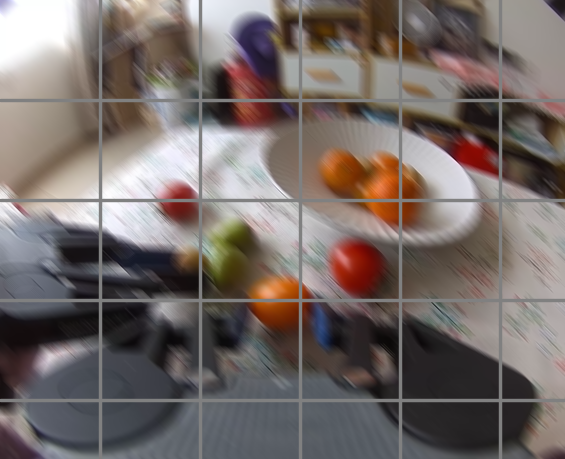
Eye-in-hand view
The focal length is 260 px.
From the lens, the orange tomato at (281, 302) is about 13 cm away.
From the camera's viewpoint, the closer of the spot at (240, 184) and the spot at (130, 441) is the spot at (130, 441).
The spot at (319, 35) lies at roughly 90 cm from the camera.
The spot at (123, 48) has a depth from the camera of 131 cm.
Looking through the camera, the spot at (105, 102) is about 157 cm away.
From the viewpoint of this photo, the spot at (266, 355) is 15 cm away.
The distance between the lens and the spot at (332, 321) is 10 cm.
